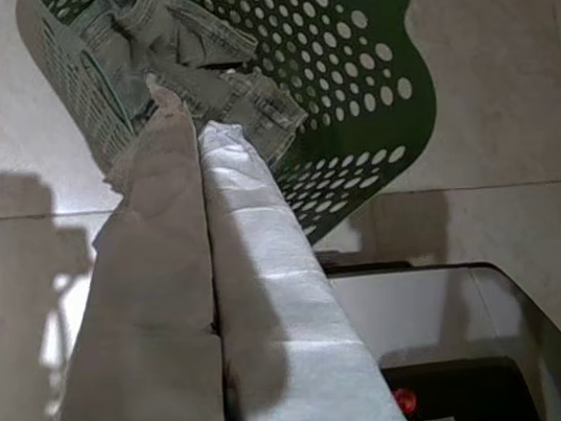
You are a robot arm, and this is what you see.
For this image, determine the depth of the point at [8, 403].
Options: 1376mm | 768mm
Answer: 768mm
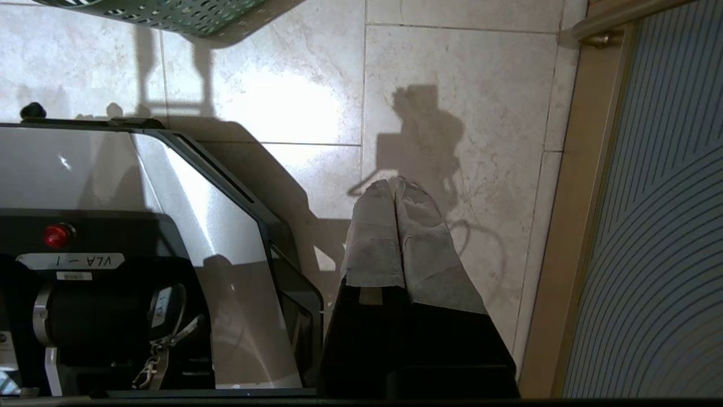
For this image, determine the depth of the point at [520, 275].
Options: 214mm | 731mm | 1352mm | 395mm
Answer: 731mm
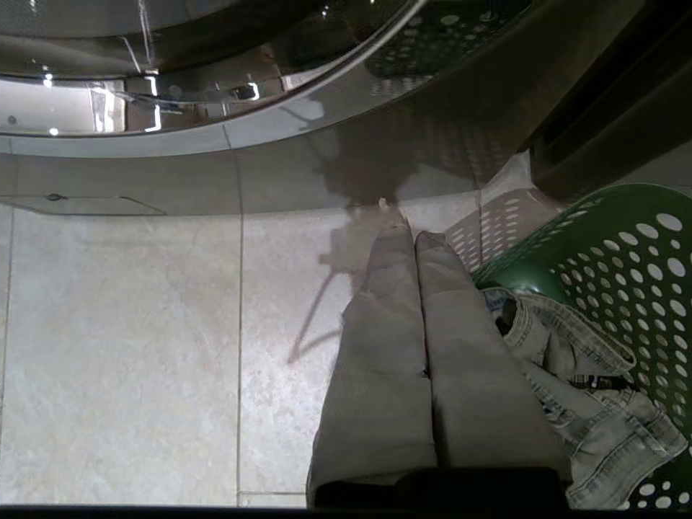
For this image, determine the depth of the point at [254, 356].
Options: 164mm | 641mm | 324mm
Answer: 641mm
